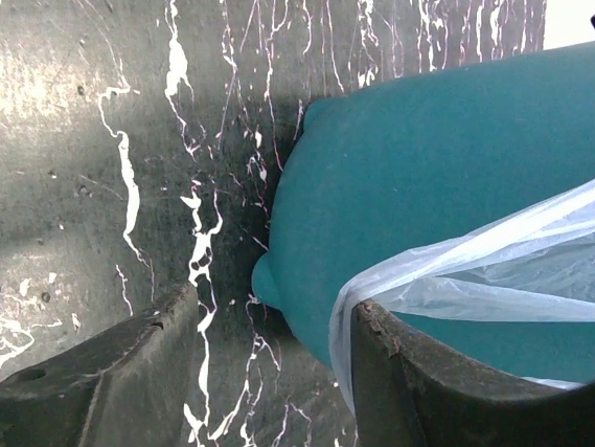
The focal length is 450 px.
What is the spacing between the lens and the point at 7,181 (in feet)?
0.574

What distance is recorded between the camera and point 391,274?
0.152 meters

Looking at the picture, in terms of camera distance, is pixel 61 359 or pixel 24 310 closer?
pixel 61 359

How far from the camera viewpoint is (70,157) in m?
0.193

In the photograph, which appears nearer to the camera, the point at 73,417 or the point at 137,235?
the point at 73,417

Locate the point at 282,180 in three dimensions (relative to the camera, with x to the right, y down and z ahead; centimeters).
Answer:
(-0.9, -2.6, 27.4)

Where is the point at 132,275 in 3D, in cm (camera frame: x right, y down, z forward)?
(-8.3, 2.6, 22.2)

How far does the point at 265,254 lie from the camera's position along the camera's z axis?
0.289m

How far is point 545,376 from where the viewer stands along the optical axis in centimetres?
17.9

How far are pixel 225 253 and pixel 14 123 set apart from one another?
0.430 feet

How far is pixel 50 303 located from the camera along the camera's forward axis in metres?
0.192

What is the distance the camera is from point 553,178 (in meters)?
0.169

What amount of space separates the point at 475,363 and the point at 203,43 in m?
0.216

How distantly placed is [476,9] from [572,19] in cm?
33.5

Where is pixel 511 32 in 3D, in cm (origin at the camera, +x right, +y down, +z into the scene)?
(28.6, -25.4, 62.4)

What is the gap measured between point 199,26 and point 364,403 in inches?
8.20

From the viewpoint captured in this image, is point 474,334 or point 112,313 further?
point 112,313

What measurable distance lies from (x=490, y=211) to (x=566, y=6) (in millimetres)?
749

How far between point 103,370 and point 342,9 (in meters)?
0.322

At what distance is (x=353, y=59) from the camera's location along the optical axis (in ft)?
1.150

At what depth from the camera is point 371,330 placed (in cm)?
10.2

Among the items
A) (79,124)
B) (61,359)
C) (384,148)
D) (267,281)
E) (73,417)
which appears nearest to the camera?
(73,417)

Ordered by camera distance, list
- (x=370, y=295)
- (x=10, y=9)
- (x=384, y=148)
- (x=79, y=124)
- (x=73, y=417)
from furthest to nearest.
(x=384, y=148)
(x=79, y=124)
(x=10, y=9)
(x=370, y=295)
(x=73, y=417)
